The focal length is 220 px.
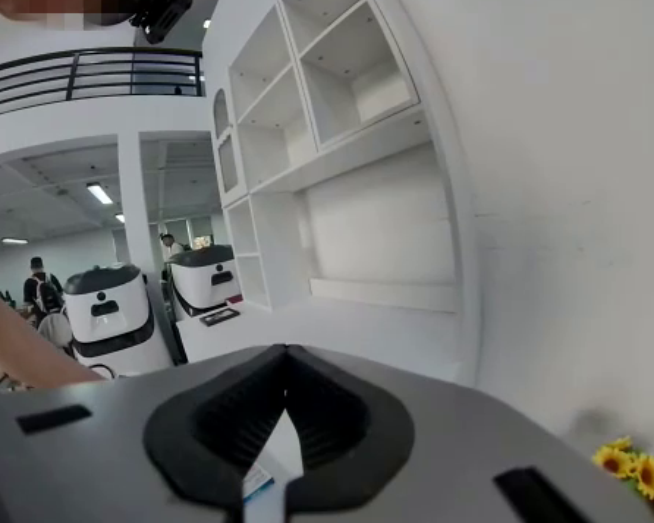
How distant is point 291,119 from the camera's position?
86.3cm

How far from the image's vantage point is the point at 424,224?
2.207ft

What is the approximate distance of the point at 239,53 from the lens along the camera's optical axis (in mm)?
664

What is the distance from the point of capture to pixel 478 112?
459mm

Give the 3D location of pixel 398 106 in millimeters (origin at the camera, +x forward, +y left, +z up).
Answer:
(385, -154, 308)

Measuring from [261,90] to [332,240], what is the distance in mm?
814

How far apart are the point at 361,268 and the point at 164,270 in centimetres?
152.9

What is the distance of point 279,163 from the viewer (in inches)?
36.80

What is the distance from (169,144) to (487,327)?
3184 mm

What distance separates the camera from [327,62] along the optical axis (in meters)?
0.53

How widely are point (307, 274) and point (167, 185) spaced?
371.2 centimetres

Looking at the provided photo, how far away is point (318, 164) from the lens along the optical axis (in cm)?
63.5

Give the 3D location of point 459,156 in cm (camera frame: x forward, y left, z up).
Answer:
(48.6, -33.7, 25.1)

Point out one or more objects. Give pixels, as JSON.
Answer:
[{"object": "sunflowers", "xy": [632, 470]}, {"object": "white slip", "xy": [266, 495]}]

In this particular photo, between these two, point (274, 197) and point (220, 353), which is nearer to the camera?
point (220, 353)

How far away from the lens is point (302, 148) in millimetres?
905

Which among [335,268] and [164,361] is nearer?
[335,268]
